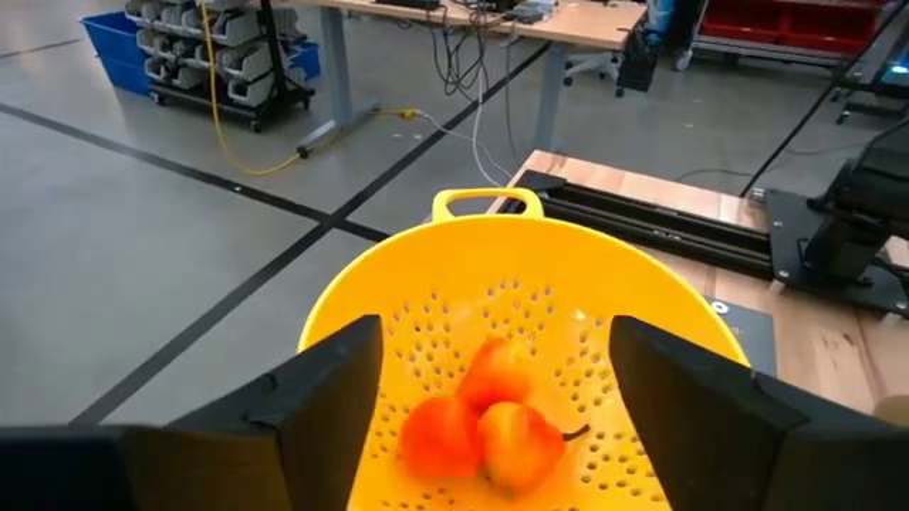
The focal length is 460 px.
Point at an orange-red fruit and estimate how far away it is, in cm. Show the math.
Location: (441, 437)
Edges: (401, 437), (479, 437)
Apparent size = 479 - 401 = 78 px
True size: about 3.1 cm
Depth = focal length * true size / apparent size = 460 * 3.1 / 78 = 18.3 cm
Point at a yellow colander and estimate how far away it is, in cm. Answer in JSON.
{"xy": [521, 277], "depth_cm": 22.1}
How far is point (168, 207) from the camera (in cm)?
206.0
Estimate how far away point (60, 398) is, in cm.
134.4
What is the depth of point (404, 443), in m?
0.18
